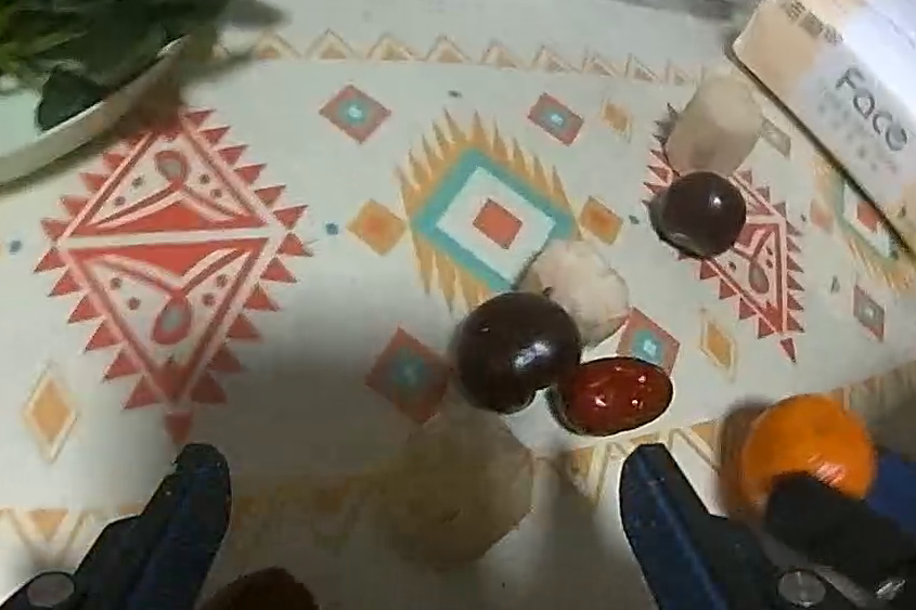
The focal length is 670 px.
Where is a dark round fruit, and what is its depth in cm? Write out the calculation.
Pixel: (519, 342)
Edges: (460, 387), (562, 310)
Size in the image = sqrt((562 - 460)**2 + (387 - 310)**2) = 128 px
Physical size ~ 2.9 cm
Depth = focal length * physical size / size in the image = 670 * 2.9 / 128 = 15.2 cm
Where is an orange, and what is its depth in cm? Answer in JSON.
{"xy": [814, 435], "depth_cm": 14.0}
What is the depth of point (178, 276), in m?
0.160
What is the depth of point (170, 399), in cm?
14.3
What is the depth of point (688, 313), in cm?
19.4
